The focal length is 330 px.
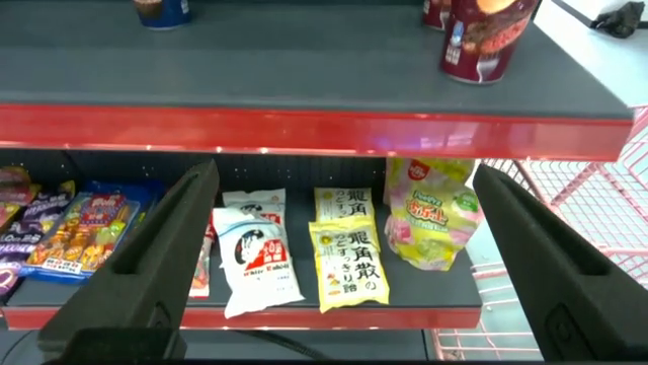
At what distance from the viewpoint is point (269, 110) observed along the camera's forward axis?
29.4 cm

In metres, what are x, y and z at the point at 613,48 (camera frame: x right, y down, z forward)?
(2.372, -1.139, 2.702)

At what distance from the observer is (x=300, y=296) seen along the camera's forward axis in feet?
1.925

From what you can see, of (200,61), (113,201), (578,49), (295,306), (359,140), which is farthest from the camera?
(578,49)

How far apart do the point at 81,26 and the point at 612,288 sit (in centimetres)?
58.4

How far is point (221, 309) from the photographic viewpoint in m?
0.579

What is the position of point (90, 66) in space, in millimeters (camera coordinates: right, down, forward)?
(-247, -130, 356)

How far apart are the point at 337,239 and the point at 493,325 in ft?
2.586

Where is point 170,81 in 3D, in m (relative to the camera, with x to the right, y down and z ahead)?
(-0.149, -0.105, 0.328)

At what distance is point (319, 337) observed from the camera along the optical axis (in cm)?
90.0

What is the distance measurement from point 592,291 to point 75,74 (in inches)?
17.10

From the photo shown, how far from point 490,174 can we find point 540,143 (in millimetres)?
234

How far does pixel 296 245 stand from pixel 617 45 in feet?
11.384

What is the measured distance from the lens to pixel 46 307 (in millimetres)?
590

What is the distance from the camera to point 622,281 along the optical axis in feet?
0.243

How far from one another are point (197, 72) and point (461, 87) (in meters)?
0.264

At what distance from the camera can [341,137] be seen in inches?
11.78

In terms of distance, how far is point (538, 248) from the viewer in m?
0.087

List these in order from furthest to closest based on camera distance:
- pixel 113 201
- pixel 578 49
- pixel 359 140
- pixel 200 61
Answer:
1. pixel 578 49
2. pixel 113 201
3. pixel 200 61
4. pixel 359 140

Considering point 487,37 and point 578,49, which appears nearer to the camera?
point 487,37

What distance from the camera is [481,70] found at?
12.57 inches

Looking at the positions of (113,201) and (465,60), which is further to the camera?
(113,201)

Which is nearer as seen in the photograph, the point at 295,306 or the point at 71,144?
the point at 71,144
